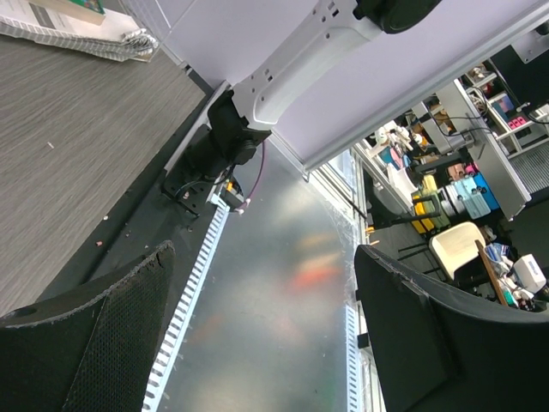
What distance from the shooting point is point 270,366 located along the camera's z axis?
48.6 cm

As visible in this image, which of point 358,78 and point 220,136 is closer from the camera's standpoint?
point 220,136

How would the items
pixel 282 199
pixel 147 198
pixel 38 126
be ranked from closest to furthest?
pixel 38 126
pixel 147 198
pixel 282 199

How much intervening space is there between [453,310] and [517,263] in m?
3.237

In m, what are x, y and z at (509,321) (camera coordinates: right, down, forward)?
(0.042, 0.021, 0.060)

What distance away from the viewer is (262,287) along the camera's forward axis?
0.552 meters

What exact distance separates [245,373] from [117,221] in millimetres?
259

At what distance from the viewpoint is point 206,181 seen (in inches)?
21.52

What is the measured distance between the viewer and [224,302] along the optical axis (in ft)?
1.564

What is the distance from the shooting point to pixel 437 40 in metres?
0.670

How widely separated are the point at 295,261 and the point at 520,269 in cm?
276.1

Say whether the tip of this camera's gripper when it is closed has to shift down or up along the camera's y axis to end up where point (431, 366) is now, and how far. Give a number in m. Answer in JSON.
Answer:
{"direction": "down", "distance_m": 0.021}

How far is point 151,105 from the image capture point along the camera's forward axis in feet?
1.816

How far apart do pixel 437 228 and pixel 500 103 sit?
6.716 ft

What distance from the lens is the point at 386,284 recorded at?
0.113 meters

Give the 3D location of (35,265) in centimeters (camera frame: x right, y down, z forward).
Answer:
(-23.1, 5.6, 32.1)

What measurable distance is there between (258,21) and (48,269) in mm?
607

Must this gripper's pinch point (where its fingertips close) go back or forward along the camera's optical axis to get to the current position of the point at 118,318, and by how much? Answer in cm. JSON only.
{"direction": "back", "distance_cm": 5.6}

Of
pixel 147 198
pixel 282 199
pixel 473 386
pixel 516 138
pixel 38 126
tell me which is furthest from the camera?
pixel 516 138

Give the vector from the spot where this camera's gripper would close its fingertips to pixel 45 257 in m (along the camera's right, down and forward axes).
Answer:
(-0.226, 0.031, 0.182)

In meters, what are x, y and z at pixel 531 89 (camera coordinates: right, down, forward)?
(0.570, -0.262, 0.740)

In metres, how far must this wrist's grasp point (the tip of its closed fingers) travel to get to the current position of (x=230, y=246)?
0.398

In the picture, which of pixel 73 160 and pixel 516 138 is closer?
pixel 73 160

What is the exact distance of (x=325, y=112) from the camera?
0.798m

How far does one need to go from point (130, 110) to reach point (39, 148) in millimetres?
164

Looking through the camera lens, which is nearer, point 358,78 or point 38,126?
point 38,126

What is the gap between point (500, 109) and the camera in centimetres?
456.0
